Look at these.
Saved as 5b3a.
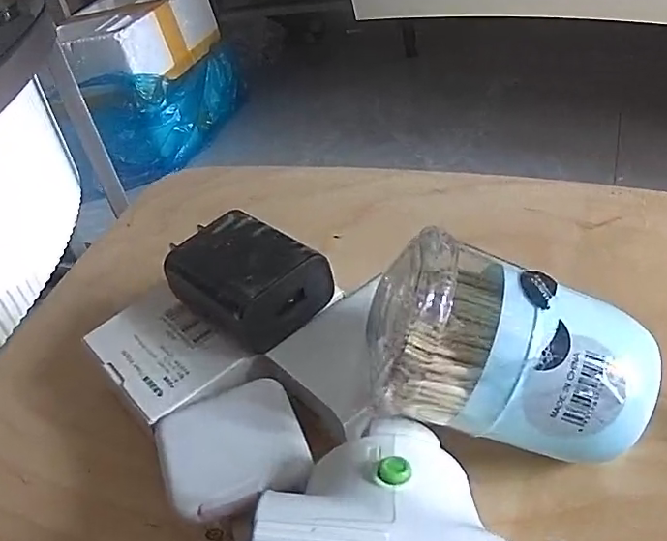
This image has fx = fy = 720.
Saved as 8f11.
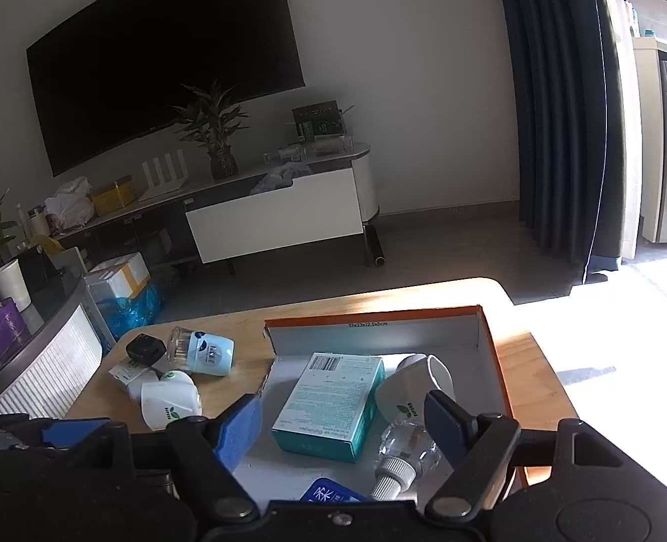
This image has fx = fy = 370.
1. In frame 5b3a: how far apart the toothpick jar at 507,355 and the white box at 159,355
11.5 cm
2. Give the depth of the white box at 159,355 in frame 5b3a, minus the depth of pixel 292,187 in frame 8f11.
-96.6 cm
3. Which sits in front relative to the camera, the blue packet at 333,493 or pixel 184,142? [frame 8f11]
the blue packet at 333,493
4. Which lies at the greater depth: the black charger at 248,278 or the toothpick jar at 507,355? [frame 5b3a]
the black charger
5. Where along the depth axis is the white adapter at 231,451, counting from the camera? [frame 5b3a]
18.7 cm
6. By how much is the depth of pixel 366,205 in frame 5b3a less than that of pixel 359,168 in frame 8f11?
96.4 cm
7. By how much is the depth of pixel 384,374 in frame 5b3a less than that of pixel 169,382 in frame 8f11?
16.2 cm
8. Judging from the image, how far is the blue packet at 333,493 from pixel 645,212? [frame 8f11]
169.2 cm
